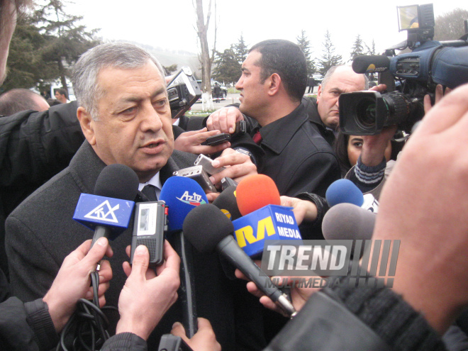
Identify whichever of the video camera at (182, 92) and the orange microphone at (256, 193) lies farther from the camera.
video camera
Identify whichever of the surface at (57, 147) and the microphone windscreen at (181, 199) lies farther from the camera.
surface at (57, 147)
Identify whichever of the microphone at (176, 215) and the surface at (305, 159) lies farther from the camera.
surface at (305, 159)
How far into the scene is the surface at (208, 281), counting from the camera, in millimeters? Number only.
925
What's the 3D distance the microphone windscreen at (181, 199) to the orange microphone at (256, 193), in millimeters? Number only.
128
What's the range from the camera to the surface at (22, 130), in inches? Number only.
39.7
